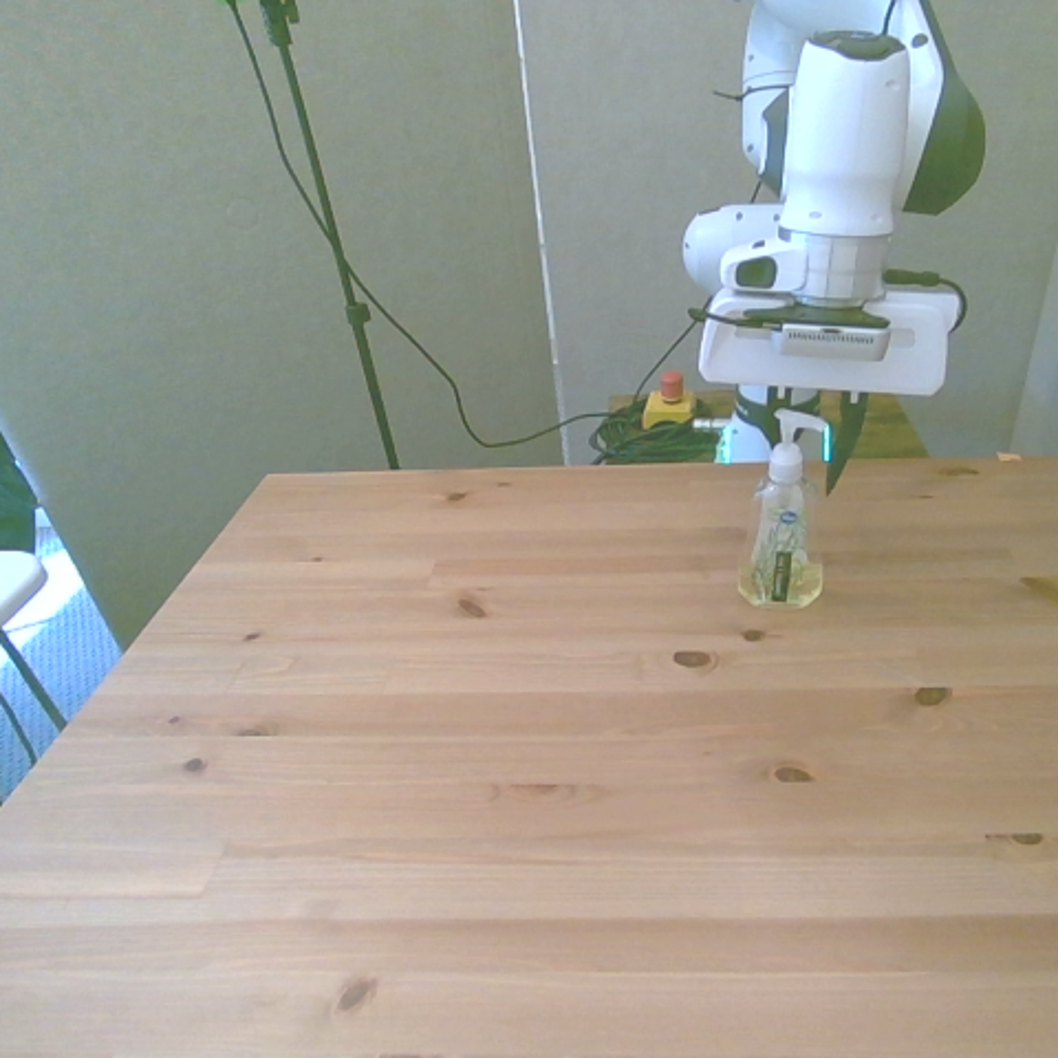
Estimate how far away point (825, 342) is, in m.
0.690
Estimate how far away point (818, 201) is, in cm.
62.6
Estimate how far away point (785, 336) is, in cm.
69.4
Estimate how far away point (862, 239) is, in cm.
63.1
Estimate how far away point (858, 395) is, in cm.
71.3
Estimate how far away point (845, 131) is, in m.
0.597
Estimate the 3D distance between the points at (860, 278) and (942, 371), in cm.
10.7
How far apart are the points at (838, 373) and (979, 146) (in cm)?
20.9
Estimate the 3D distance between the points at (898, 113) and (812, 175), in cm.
6.8
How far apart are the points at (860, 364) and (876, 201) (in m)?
0.125
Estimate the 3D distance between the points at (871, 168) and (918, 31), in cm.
22.1
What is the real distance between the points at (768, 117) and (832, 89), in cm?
8.7
